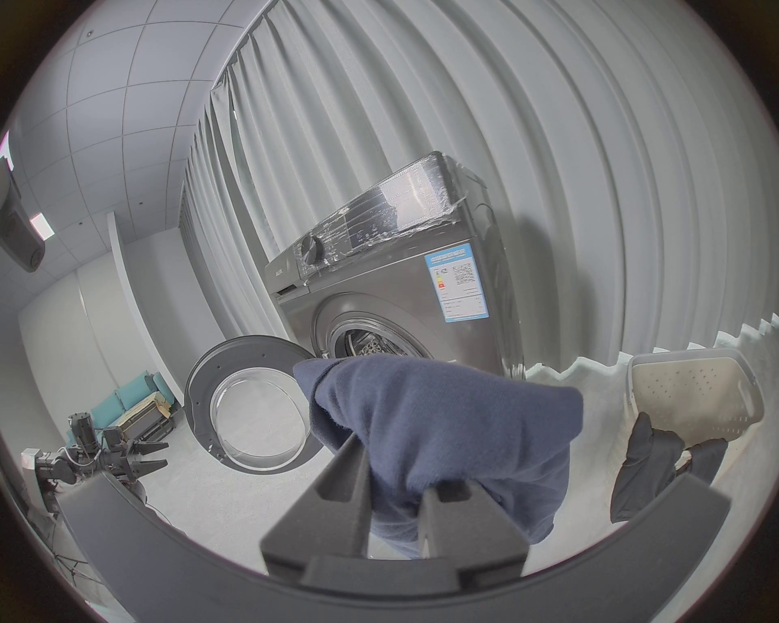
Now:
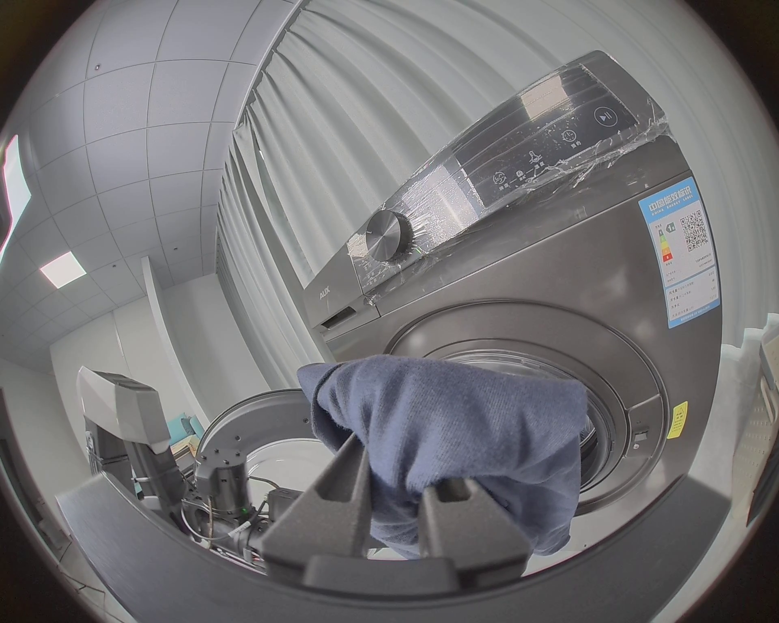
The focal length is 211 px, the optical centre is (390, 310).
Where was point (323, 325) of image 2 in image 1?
[277, 293]
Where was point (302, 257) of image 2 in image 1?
[266, 224]
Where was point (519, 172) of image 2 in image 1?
[369, 233]
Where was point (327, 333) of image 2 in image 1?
[280, 298]
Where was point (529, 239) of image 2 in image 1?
[373, 266]
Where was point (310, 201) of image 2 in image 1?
[277, 174]
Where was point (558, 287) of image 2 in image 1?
[387, 291]
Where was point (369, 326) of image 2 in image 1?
[304, 298]
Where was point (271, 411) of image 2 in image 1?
[241, 349]
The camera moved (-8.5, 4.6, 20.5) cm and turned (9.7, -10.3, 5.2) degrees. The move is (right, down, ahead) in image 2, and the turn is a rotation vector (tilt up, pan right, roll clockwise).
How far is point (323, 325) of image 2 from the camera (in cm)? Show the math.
Same point in image 1: (277, 293)
Lens distortion: too large to triangulate
Depth ≈ 42.1 cm
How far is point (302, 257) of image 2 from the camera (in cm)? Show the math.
Same point in image 1: (266, 224)
Lens distortion: too large to triangulate
Depth ≈ 128.6 cm
